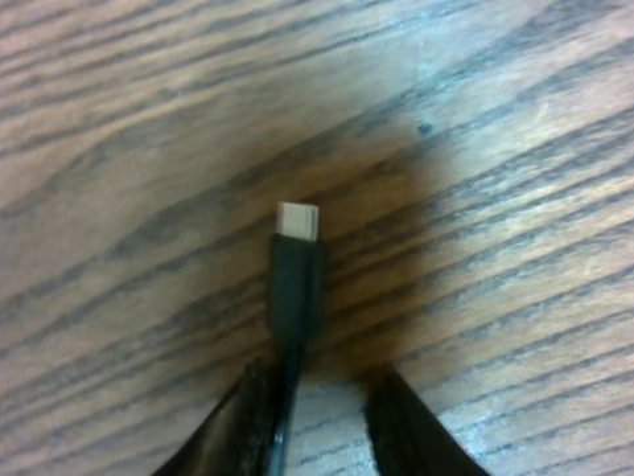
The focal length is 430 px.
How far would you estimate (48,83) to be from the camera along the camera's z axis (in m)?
0.092

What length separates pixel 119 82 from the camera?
0.297 feet

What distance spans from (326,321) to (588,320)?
5.7 cm

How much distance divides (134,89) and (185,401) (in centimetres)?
7.1

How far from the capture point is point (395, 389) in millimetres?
84

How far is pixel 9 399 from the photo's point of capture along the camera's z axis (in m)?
0.105

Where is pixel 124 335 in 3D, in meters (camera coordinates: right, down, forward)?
(-0.044, 0.022, 0.100)

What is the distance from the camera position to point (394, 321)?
0.310 feet

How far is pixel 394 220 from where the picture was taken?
0.091 m

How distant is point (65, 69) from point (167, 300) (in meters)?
0.053

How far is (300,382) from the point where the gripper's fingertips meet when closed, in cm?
0.8

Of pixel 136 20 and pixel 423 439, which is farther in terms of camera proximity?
pixel 136 20

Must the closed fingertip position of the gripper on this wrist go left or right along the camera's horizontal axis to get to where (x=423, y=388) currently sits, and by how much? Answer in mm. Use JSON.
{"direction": "right", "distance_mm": 21}

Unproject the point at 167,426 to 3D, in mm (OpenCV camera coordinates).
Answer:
(-36, 45, 103)

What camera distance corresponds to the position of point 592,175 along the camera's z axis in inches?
3.38

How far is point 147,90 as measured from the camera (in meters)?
0.090

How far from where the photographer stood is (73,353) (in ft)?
0.335

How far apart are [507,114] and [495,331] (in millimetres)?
46

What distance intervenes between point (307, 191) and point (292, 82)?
22mm

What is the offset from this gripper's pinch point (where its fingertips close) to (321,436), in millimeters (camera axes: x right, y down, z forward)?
(-2, 12, 6)

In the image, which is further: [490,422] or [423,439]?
[490,422]

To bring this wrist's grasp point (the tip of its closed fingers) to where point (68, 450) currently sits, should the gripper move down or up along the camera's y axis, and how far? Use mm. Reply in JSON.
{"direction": "down", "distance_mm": 17}

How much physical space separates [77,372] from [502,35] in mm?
119

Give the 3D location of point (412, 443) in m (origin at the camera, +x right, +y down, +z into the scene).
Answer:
(0.015, 0.032, 0.065)
